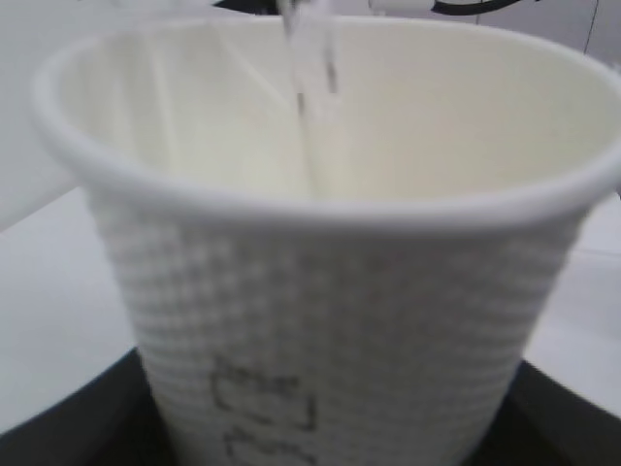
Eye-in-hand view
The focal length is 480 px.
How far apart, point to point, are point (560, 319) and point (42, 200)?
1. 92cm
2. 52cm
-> 2
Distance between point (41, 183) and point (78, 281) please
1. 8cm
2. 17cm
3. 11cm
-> 2
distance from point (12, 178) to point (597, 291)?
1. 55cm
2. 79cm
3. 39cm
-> 1
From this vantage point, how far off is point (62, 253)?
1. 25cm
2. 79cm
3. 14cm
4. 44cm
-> 4
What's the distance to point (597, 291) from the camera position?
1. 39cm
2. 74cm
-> 1
